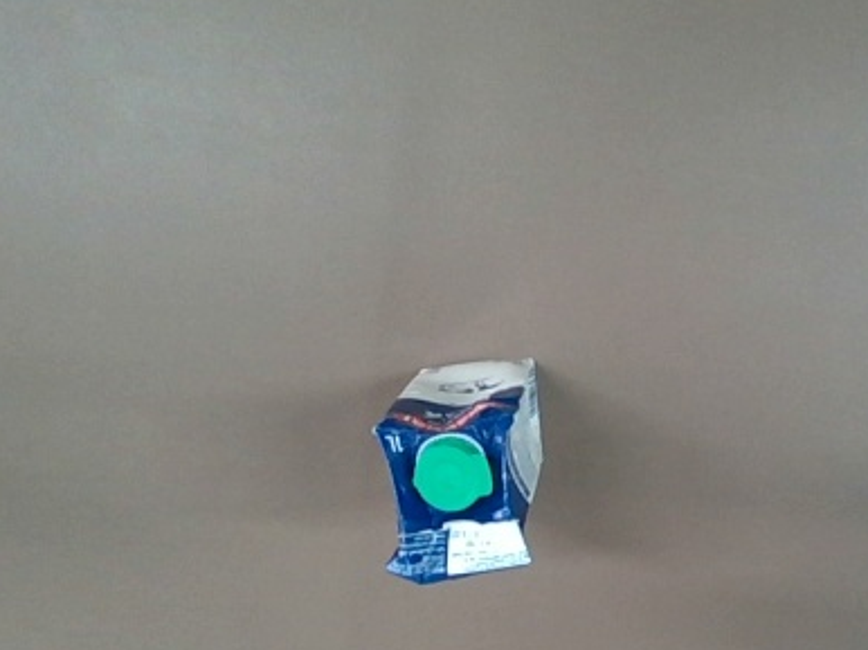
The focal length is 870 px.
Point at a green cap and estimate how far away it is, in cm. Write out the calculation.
Pixel: (455, 475)
Edges: (434, 437), (468, 506)
Size in the image = √((468 − 434)² + (506 − 437)²) = 77 px
True size ≈ 3.3 cm
Depth = focal length × true size / size in the image = 870 × 3.3 / 77 = 37.3 cm
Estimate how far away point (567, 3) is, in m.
0.515
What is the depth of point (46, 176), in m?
0.541
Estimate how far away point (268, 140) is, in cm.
53.5
